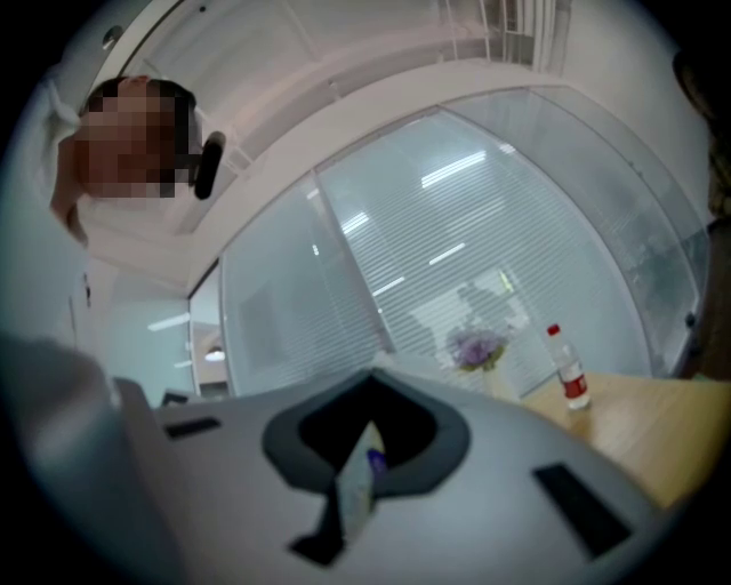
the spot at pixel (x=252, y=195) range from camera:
1290 millimetres.
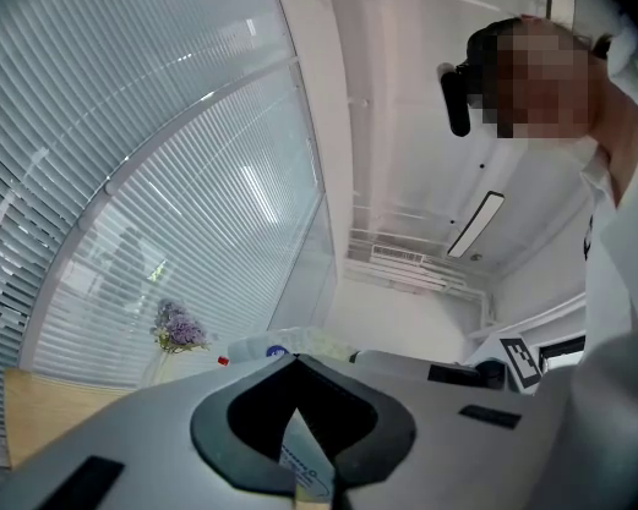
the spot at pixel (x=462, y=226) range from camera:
2883 millimetres.
